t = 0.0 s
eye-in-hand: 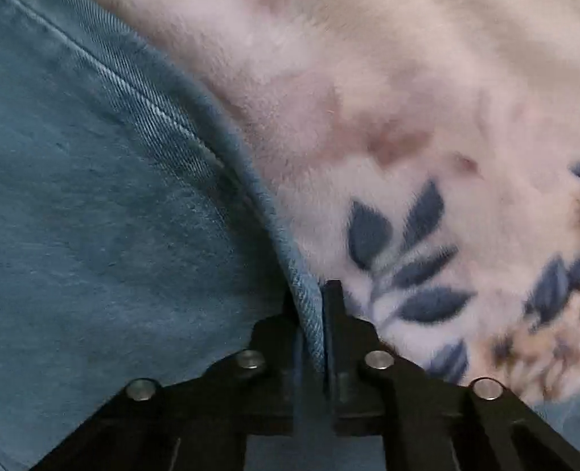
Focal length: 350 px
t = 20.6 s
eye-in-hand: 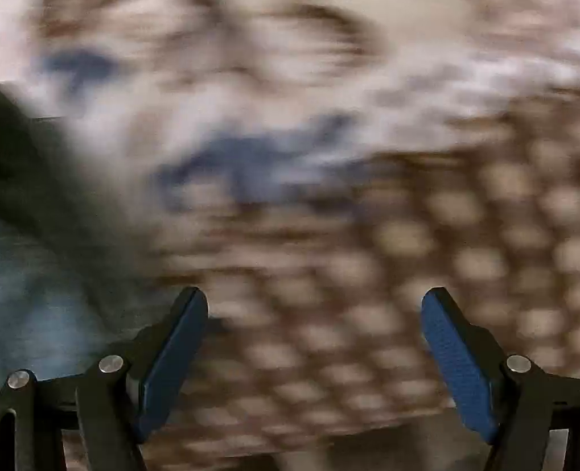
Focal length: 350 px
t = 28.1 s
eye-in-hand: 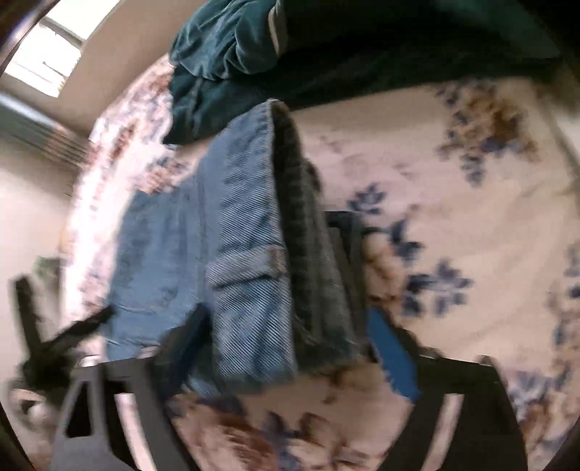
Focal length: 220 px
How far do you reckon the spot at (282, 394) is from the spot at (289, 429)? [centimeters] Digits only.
5.9

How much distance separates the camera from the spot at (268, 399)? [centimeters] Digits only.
23.5

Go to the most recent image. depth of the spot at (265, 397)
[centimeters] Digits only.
23.7

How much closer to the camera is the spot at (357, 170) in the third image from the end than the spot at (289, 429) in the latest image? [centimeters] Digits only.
9.6

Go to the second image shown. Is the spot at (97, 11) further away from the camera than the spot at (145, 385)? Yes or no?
yes

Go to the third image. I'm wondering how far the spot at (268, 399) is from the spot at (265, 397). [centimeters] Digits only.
0.5

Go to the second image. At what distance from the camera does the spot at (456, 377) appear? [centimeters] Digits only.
8.3

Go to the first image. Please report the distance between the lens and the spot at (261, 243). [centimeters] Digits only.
11.4

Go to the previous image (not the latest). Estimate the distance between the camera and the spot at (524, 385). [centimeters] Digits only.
6.1

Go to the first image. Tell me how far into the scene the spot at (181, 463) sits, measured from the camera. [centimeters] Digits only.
5.2

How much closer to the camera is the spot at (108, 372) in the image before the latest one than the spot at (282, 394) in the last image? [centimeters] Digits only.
15.8

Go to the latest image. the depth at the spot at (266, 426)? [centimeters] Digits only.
22.4

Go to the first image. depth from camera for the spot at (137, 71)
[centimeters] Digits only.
9.5

